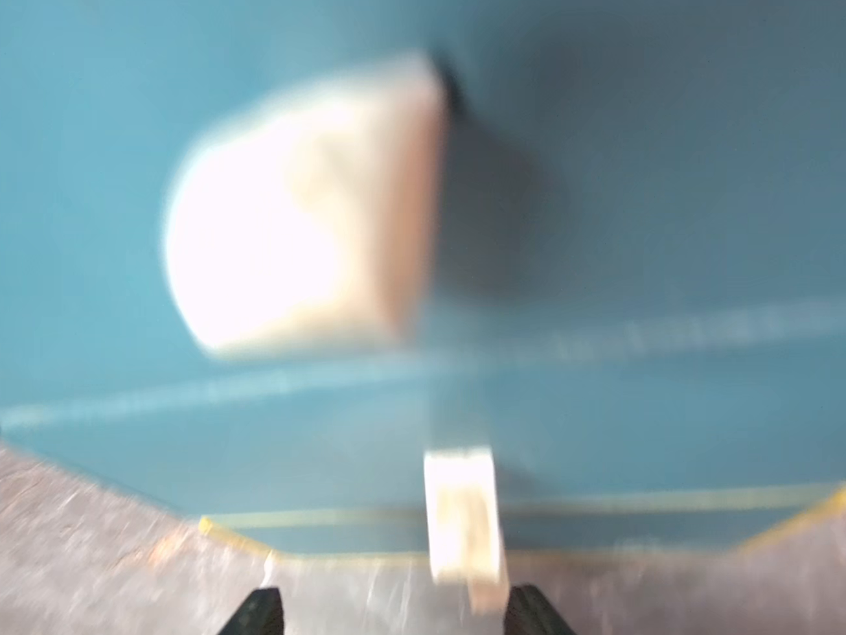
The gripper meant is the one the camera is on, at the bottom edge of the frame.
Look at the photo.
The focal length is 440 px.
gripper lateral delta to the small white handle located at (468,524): right: 1.5 cm
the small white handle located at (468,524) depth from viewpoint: 8.5 cm
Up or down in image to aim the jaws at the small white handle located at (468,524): up
